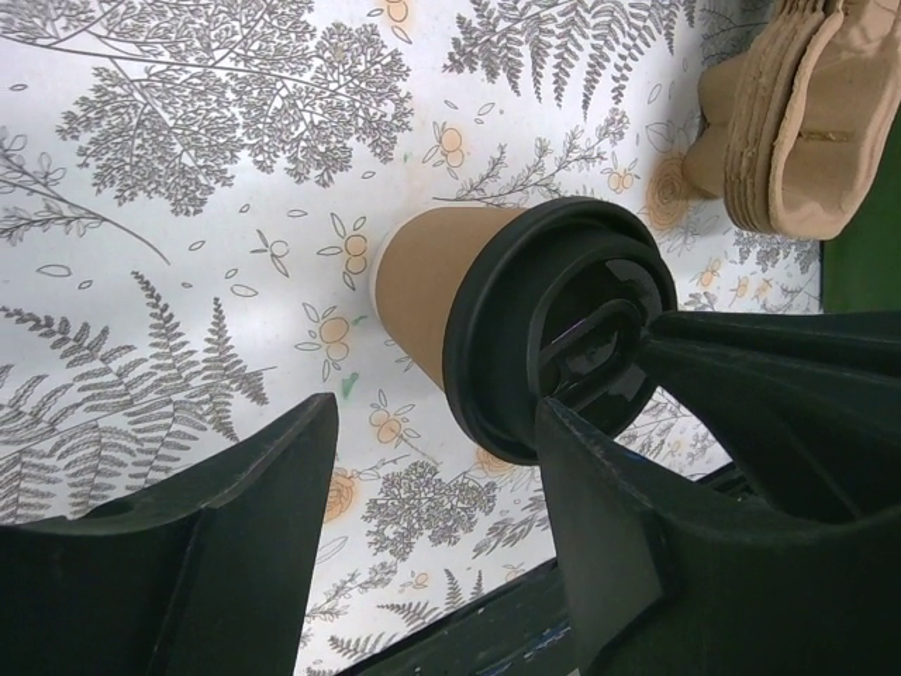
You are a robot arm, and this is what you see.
The gripper needs to line up with the cup seen at x=423, y=296; what side-to-side move does that take? Answer: Left by 0.004 meters
0.03 meters forward along the gripper axis — would that still leave it short of the cup seen at x=423, y=296? Answer: Yes
